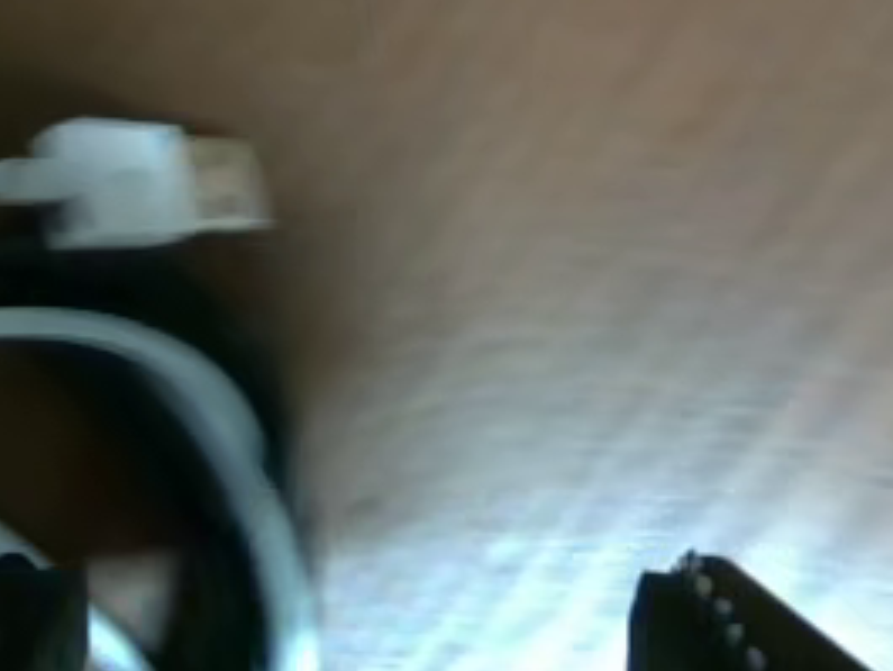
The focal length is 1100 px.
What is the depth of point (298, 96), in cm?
14.1
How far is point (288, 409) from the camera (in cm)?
14.1
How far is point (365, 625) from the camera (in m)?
0.143
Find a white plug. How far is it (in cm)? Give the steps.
Pixel: (160, 183)
Edge pixels: (58, 183), (261, 183)
Apparent size = 261 − 58 = 203 px
Real size ≈ 2.5 cm
Distance from the camera = focal length × real size ÷ apparent size = 1100 × 2.5 ÷ 203 = 13.5 cm
